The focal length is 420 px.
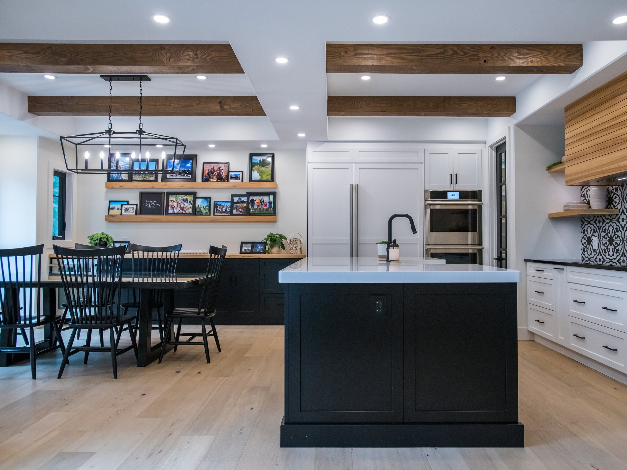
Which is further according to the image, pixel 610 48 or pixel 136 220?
pixel 136 220

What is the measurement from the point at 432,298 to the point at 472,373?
436mm

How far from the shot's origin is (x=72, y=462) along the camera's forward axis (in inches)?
79.4

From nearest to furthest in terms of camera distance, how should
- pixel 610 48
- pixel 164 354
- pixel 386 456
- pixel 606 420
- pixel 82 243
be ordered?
1. pixel 386 456
2. pixel 606 420
3. pixel 610 48
4. pixel 164 354
5. pixel 82 243

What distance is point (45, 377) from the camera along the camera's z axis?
335 cm

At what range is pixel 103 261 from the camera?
3.46m

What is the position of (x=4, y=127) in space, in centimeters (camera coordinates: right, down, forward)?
(-349, -122, 487)

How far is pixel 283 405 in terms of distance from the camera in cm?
270

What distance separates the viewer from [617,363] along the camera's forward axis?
3061 mm

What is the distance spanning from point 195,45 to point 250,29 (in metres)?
0.97

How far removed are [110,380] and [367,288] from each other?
2280 mm

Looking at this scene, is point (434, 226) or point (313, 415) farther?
point (434, 226)

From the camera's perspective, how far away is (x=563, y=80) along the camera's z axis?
3.51m

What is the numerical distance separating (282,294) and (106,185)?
2993 millimetres

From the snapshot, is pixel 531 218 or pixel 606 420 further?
pixel 531 218

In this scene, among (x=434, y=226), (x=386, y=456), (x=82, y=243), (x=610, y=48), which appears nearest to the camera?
(x=386, y=456)

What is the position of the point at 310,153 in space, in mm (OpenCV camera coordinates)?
(-30, -1040, 5386)

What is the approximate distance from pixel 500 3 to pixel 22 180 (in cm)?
550

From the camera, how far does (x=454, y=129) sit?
5.23 meters

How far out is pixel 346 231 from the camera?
5.31 m

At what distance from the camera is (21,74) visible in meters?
4.08

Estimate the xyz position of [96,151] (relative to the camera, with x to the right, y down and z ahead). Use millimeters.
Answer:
(-3127, -1198, 6171)

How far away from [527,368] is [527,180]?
199 centimetres
